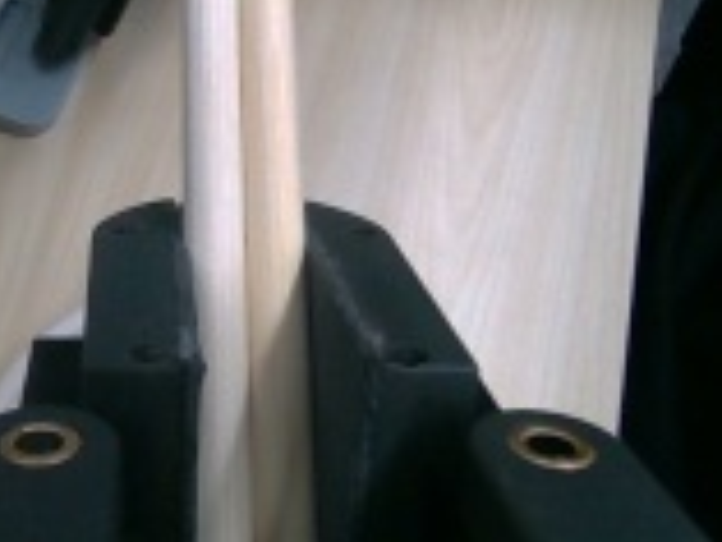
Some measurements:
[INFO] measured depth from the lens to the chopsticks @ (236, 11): 12 cm
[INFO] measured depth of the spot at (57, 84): 37 cm
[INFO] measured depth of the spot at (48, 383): 9 cm
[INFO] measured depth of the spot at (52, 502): 6 cm
